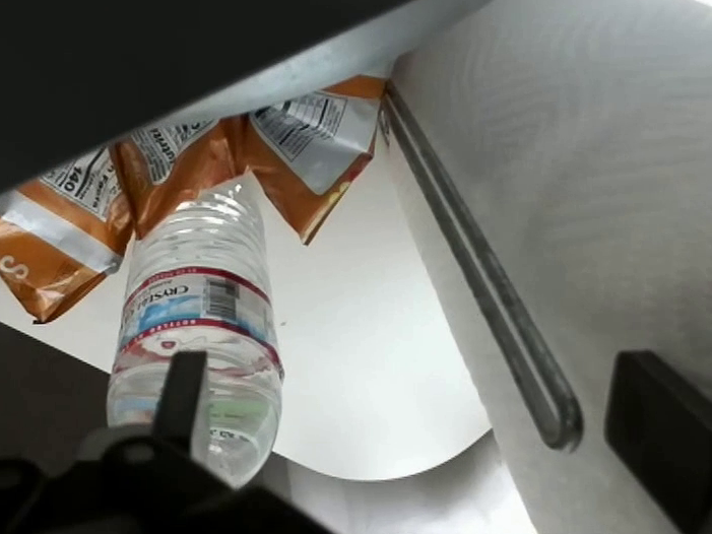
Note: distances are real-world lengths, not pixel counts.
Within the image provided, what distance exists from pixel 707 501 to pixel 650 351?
36mm

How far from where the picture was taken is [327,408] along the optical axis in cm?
47.6

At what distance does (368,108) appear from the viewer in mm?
310

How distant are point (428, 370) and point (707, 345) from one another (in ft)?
1.06

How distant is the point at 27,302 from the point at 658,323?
29.3 centimetres

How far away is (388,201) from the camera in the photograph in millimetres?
396

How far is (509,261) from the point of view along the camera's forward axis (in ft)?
0.69

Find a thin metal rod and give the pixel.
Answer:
(479,268)

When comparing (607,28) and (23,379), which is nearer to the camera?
(607,28)

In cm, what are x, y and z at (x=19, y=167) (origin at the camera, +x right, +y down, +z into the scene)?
(-6.8, -2.0, 14.5)

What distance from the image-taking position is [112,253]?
0.36m

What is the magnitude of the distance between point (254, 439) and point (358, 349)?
0.20 metres

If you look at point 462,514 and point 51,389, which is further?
point 51,389

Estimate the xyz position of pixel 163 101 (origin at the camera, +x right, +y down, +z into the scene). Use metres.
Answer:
(-0.038, -0.032, 0.143)

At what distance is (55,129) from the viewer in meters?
0.14

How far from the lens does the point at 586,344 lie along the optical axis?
6.91 inches

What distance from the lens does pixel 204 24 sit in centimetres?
13.8

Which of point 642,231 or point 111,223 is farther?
point 111,223
